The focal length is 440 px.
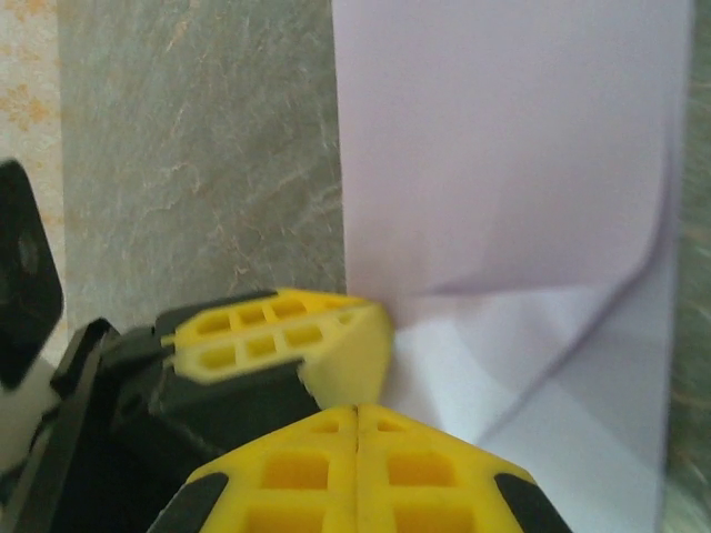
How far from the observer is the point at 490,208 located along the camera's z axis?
0.117m

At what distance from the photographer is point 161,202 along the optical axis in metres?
0.292

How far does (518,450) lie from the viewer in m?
0.113

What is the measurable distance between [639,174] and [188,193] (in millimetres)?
235

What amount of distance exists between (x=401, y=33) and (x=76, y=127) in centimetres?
48.1

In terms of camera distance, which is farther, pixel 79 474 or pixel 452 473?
pixel 79 474

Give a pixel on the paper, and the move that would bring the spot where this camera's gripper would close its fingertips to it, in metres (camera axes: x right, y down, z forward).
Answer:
(499, 167), offset (0.037, -0.061, 0.021)

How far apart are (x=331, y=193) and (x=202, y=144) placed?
0.119m

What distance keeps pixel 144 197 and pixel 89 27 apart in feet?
0.789

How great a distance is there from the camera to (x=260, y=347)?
123 mm

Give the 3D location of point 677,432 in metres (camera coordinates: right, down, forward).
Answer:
(0.065, 0.035, 0.088)

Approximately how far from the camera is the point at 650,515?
0.092m

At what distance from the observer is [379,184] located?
0.147 meters

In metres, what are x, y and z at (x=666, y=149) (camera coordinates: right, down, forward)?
(0.063, -0.023, 0.088)

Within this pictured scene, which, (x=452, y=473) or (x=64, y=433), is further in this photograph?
(x=64, y=433)

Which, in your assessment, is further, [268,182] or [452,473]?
[268,182]

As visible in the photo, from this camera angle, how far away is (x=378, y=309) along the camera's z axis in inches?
5.32

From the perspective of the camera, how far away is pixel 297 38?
17.8cm
